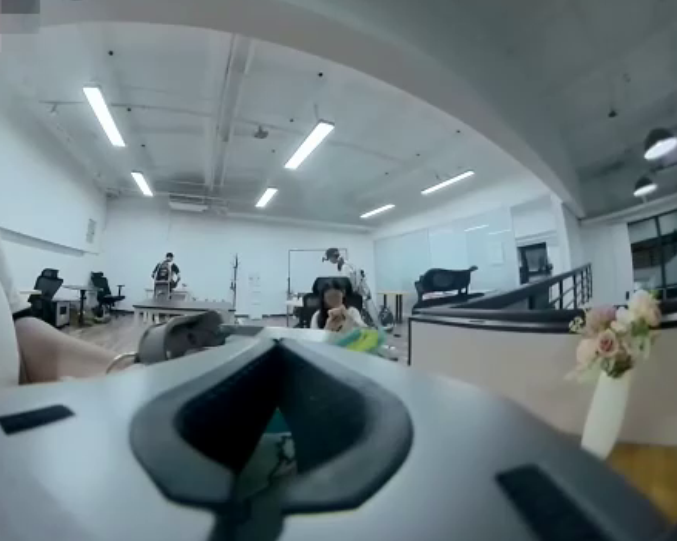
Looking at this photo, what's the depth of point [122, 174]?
357 centimeters.
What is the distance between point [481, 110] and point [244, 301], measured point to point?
560 centimeters.
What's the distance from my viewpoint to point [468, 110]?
128 centimeters.
